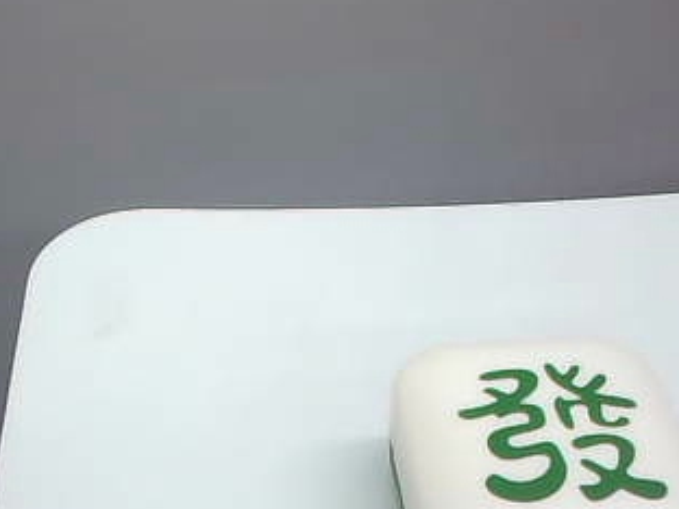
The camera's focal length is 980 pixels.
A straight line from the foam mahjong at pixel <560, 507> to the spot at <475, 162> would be 24.8in long.
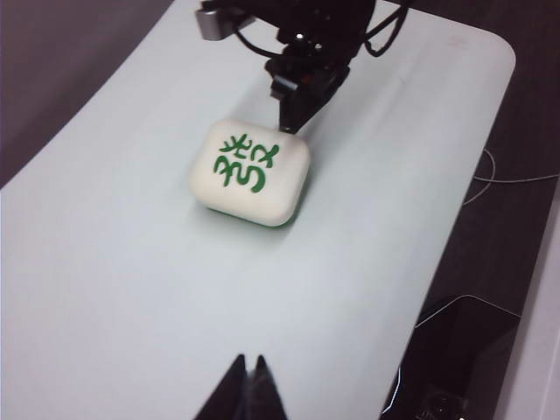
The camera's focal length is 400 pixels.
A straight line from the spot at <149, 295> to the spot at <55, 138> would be 9.0in long.
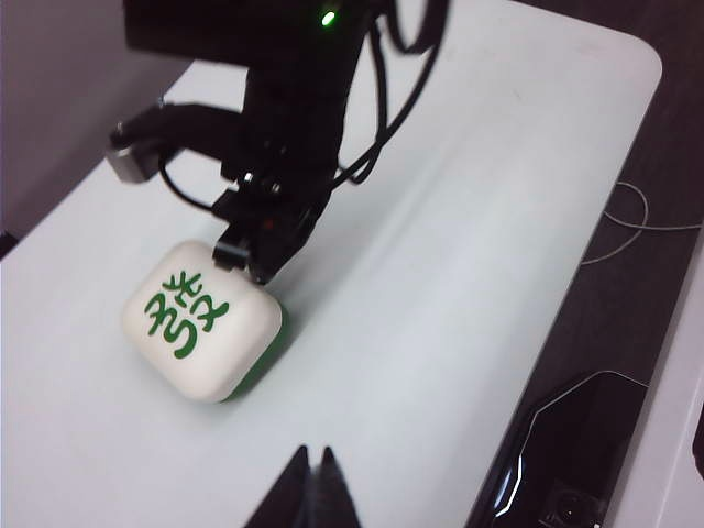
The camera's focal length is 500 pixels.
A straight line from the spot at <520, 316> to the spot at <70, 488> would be 13.7in long.
